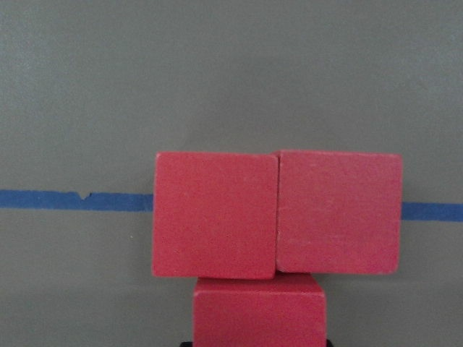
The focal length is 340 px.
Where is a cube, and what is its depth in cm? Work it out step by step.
Pixel: (280, 311)
Endpoints: (193, 310), (325, 310)
Size in pixels = 325 - 193 = 132 px
Real size: about 5.2 cm
Distance from the camera = focal length * real size / size in pixels = 340 * 5.2 / 132 = 13.4 cm
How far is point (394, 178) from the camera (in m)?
0.142
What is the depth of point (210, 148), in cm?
18.6
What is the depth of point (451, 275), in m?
0.191
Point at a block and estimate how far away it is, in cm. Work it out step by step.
Pixel: (214, 230)
Endpoints: (213, 277), (216, 153)
Size in pixels = sqrt((216 - 213)^2 + (277 - 153)^2) = 124 px
Real size: about 5.2 cm
Distance from the camera = focal length * real size / size in pixels = 340 * 5.2 / 124 = 14.3 cm
